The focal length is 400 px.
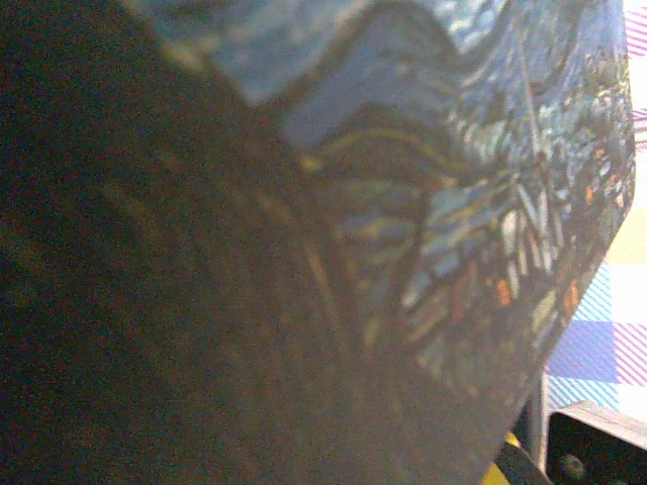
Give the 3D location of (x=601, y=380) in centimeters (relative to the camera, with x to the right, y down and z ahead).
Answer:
(41.7, 20.1, 57.7)

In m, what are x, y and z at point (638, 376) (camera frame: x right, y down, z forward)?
(0.455, 0.188, 0.558)

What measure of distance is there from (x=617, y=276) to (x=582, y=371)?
15.4cm

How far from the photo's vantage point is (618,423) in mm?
158

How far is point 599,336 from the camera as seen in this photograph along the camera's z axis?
1.941 ft

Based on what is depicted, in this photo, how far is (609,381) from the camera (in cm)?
57.2

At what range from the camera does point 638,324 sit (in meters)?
0.572

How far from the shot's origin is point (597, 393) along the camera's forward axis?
575 mm

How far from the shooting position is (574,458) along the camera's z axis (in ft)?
0.532

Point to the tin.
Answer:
(475, 202)

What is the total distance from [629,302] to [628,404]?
5.71 inches

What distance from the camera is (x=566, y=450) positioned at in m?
0.165

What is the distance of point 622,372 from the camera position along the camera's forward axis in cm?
56.8
